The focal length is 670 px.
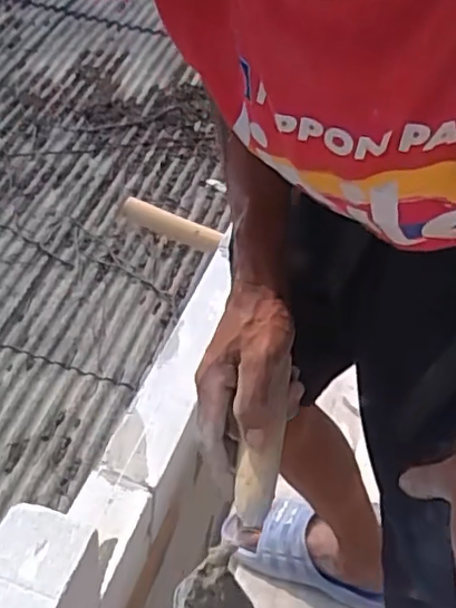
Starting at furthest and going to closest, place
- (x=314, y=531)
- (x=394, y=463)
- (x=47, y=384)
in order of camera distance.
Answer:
(x=47, y=384) → (x=314, y=531) → (x=394, y=463)

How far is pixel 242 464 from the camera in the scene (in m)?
0.469

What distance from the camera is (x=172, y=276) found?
113.30 inches

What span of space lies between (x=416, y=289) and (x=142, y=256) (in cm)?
252.0

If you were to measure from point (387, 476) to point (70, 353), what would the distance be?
2.182m

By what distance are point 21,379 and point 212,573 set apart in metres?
2.183

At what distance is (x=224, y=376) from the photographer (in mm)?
470

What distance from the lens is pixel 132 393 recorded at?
2.525 metres

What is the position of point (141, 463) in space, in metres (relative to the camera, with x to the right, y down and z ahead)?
(-0.129, 0.236, 0.972)

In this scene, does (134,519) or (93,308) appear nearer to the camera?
(134,519)

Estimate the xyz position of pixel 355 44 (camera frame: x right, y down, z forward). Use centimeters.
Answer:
(4.1, -8.3, 22.1)

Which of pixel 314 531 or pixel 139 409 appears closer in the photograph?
pixel 314 531

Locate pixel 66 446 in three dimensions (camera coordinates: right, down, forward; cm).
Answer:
(-58.0, 51.2, 234.8)

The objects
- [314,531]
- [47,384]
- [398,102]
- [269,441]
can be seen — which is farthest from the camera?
[47,384]

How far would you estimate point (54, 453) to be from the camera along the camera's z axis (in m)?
2.329

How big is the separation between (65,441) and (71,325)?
19.95 inches

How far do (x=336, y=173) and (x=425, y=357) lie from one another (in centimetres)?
23.7

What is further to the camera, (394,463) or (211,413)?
(394,463)

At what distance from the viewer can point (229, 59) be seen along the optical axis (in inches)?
11.78

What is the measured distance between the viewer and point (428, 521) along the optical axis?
1.561ft

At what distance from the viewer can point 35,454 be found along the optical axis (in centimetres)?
232.1

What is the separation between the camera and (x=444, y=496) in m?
0.451

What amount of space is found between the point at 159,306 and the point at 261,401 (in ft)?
7.655
